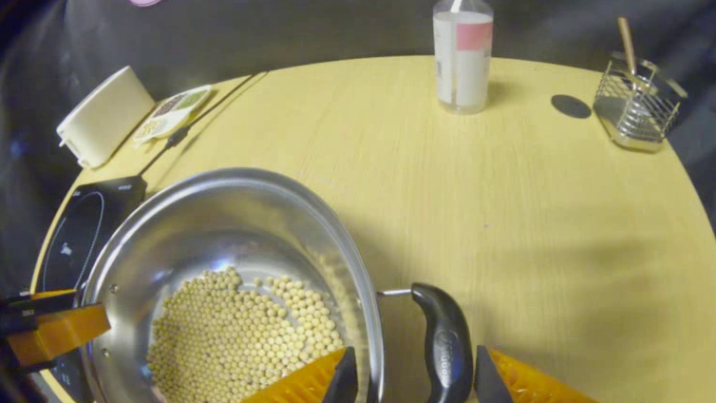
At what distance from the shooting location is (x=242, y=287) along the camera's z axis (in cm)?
25.0

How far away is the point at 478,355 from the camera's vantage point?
125mm

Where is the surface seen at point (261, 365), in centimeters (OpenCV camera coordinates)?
(-8.3, 14.0, 19.9)

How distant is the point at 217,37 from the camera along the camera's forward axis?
474 mm

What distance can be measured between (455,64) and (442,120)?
80 millimetres

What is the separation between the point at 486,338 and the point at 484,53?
0.995 ft

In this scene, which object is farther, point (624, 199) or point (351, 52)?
point (351, 52)

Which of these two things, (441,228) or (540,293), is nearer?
(540,293)

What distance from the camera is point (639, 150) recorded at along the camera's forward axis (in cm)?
24.8

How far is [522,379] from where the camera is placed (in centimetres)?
8.9

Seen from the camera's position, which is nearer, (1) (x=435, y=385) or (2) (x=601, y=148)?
(1) (x=435, y=385)

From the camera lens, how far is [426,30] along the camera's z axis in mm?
416

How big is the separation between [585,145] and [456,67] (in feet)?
0.580

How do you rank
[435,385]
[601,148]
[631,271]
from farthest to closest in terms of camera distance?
[601,148]
[631,271]
[435,385]

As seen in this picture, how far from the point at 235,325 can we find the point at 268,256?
0.075 metres

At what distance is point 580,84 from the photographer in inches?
13.68

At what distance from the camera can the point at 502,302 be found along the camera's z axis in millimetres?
192

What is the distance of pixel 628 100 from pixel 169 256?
0.503 meters

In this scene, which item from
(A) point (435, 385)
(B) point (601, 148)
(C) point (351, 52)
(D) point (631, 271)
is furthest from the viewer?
(C) point (351, 52)

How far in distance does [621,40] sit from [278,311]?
626 mm

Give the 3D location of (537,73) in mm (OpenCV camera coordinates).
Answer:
(264, -237, 377)

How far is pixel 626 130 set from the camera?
9.17 inches

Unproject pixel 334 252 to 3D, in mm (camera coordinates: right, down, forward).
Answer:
(-14, 33, 174)
